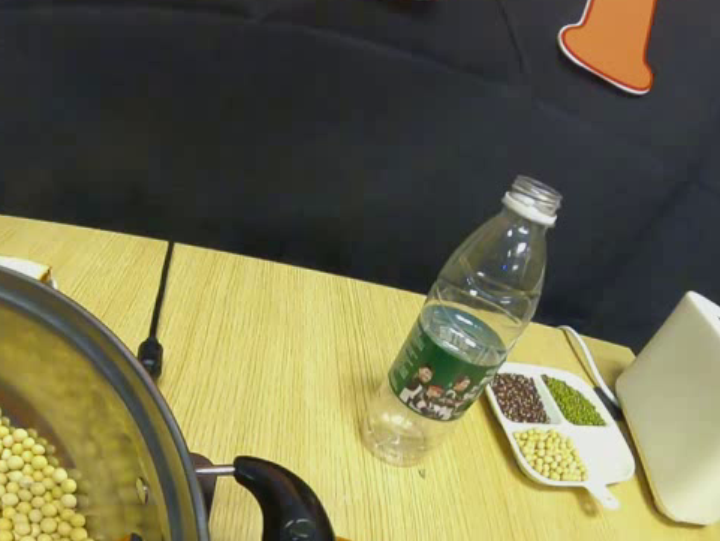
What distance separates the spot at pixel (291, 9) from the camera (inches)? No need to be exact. 17 in.
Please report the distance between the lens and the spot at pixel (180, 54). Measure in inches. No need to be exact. 18 in.
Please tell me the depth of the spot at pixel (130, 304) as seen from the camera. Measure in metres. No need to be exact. 0.38 m.
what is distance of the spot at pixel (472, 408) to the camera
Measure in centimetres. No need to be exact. 42 cm.
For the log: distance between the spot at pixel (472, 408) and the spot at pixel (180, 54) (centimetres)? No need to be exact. 49 cm.
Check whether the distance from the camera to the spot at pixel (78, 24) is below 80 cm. Yes.
